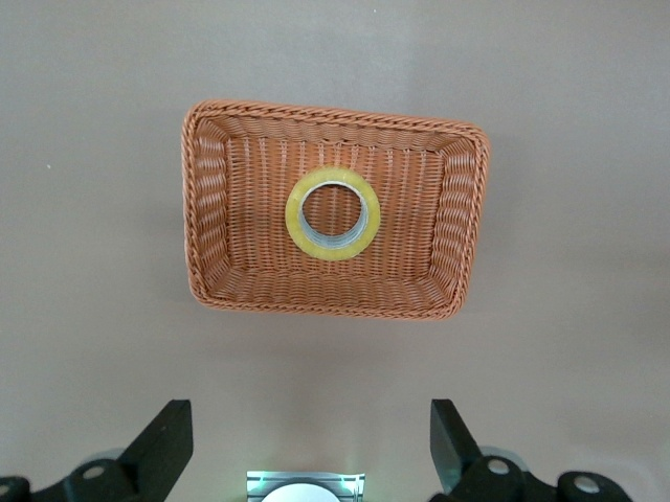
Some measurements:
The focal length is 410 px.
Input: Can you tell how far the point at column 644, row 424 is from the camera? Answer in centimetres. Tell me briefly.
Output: Maybe 66 centimeters.
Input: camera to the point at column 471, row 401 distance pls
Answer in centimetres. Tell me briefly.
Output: I'd say 63 centimeters.
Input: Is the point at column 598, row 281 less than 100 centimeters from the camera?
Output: yes
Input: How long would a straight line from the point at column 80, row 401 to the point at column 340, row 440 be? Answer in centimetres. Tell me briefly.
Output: About 39 centimeters, straight-line.
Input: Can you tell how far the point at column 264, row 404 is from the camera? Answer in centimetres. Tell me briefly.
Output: Maybe 61 centimeters.
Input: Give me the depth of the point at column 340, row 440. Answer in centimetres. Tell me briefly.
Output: It's about 64 centimeters away.
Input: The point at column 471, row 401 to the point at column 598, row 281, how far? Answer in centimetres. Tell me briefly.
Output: They're about 26 centimeters apart.
